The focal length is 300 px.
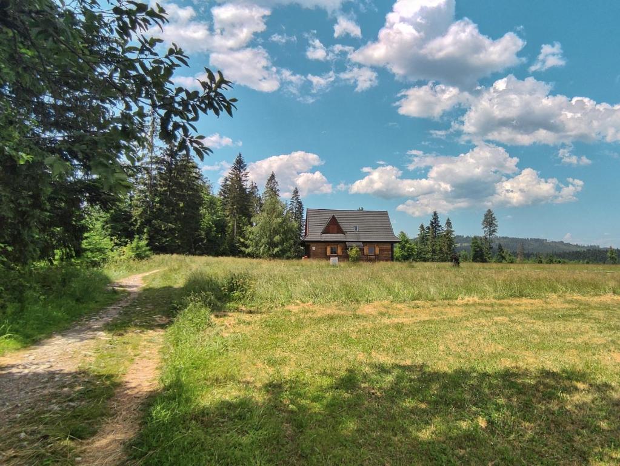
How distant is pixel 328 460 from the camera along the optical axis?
9.30 ft

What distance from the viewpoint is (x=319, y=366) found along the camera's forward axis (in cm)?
496

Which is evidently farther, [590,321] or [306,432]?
[590,321]

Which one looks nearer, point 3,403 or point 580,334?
point 3,403

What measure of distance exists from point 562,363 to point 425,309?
4830 mm

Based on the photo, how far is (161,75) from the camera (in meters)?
2.45

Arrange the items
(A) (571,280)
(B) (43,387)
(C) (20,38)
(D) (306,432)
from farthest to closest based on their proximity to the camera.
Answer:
(A) (571,280) > (B) (43,387) > (D) (306,432) > (C) (20,38)

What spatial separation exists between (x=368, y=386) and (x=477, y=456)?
62.3 inches

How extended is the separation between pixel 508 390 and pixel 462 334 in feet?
9.60

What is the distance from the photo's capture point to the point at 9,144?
2.61 metres

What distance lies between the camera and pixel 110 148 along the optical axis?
6.68 feet

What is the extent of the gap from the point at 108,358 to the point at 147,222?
35.4 meters

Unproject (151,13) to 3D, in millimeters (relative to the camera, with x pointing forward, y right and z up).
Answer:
(2416, -1279, 1765)

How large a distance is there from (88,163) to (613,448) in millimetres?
5373

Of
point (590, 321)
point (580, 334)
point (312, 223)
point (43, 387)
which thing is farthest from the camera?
point (312, 223)

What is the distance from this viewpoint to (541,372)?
4836 millimetres

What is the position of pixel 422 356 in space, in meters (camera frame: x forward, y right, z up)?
(5.54, 2.07, -2.28)

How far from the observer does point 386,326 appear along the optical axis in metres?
7.60

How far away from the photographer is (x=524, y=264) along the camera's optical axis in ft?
120

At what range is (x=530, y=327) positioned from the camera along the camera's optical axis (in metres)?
7.64

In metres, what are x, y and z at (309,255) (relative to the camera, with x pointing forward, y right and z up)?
(36.22, -0.07, -2.74)

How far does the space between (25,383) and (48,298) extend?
4.72 meters
